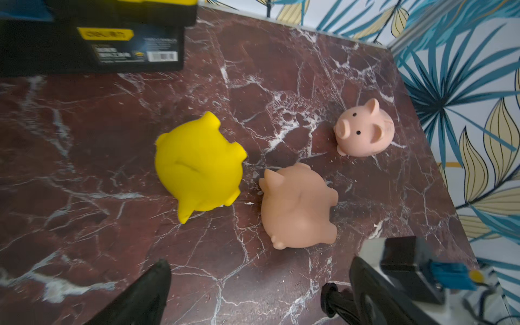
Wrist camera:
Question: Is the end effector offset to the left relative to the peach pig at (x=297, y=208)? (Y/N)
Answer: Y

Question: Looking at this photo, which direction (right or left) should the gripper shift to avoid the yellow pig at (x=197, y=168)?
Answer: right

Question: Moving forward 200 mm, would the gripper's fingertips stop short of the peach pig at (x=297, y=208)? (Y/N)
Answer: N

